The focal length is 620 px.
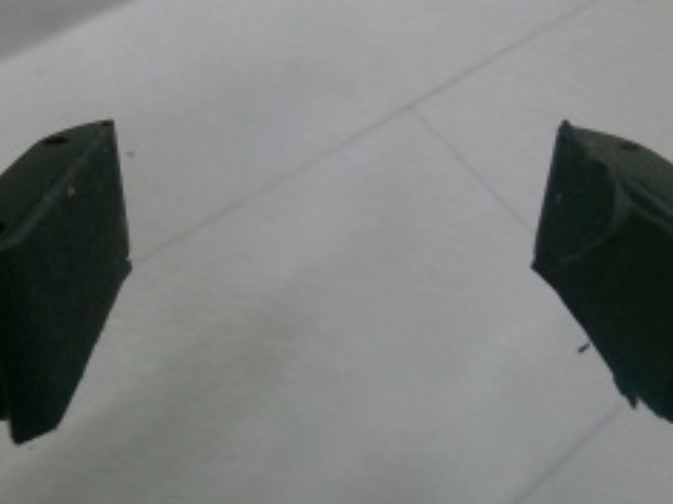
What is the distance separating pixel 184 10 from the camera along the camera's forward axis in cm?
18.9

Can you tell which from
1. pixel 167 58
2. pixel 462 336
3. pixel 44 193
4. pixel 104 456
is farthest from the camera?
pixel 167 58

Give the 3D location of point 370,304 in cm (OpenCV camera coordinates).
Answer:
(0.8, 1.3, 15.3)

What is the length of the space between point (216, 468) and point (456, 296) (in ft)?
0.228

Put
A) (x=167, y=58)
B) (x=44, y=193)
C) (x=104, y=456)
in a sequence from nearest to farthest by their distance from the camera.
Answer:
(x=44, y=193) < (x=104, y=456) < (x=167, y=58)

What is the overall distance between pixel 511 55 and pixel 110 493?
16.5 centimetres

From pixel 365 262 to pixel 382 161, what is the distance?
0.103ft

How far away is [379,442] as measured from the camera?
0.138m

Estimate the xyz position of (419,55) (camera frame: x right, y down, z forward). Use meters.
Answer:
(0.025, -0.061, 0.191)

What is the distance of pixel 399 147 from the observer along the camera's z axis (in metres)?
0.175

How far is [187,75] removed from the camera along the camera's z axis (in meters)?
0.178

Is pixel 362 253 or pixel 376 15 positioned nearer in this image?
pixel 362 253

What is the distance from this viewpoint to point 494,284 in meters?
0.159

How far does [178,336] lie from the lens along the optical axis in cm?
14.3

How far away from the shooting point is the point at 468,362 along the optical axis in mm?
149

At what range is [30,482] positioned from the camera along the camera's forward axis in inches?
4.96

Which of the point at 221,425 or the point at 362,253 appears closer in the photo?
the point at 221,425

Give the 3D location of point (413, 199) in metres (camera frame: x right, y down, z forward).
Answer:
(0.020, -0.014, 0.168)

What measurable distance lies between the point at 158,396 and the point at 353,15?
130mm

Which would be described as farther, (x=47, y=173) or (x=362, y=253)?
(x=362, y=253)

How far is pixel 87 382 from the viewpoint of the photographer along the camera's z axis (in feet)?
0.448

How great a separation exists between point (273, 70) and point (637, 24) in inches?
4.73

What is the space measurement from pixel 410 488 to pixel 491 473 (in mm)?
18
